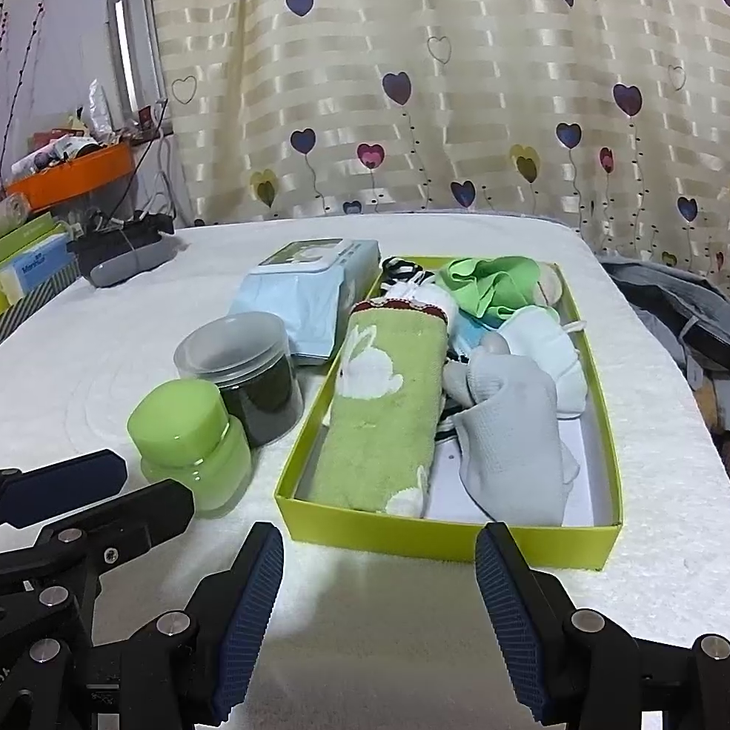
The green rabbit towel located at <379, 445> is roughly 53 millimetres across.
The distance between the camera and the green rabbit towel located at <379, 445> comes out to 200 millimetres.
From where the picture was taken, the lime-green box located at <585, 548> is about 172 millimetres away.
The camera sees the green-lidded jar located at <186, 438> at a depth of 199 millimetres.
